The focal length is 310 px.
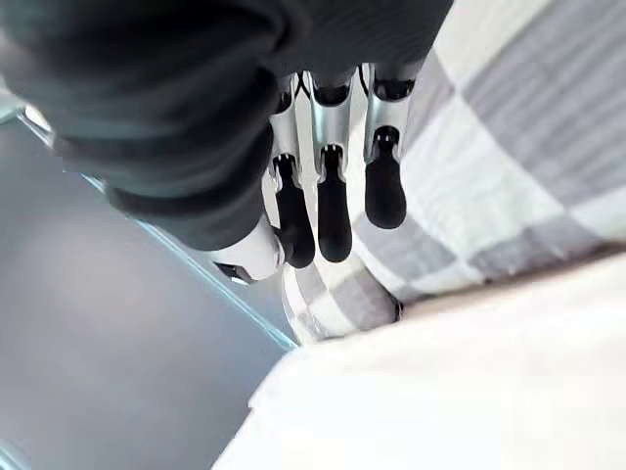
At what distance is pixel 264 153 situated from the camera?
0.075 metres

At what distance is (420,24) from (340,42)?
1.8cm

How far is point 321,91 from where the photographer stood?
0.123m

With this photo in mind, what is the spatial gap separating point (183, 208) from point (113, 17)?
0.123 ft

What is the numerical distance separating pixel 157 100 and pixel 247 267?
0.069 metres

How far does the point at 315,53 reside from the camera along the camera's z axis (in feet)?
0.205

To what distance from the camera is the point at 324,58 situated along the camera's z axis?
64 mm

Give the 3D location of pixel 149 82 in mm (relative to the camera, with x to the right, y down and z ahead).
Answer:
(-22, -25, 46)

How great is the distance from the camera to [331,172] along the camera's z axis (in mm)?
143

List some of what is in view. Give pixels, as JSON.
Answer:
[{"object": "checked quilt", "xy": [528, 165]}]

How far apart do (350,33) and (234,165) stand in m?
0.035

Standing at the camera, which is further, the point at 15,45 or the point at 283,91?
the point at 283,91

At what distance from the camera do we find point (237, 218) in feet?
0.265

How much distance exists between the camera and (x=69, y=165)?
0.202 ft

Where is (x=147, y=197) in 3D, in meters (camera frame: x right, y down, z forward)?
(-0.034, -0.012, 0.070)

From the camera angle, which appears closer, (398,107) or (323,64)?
(323,64)

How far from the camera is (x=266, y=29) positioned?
0.171 feet
